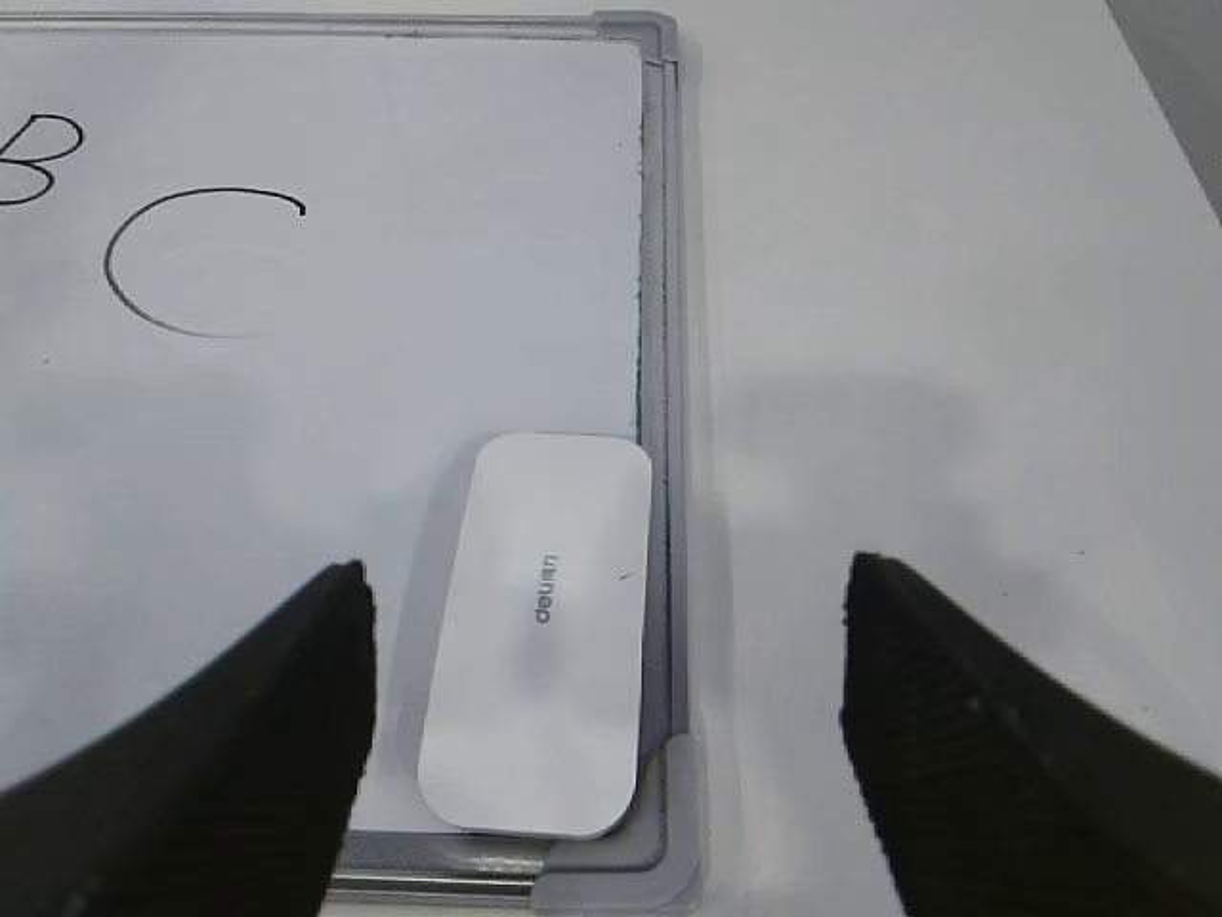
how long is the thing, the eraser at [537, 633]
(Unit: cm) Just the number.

13.2

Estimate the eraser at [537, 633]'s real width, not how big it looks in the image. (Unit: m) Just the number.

0.060

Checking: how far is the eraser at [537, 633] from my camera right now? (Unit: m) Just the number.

0.278

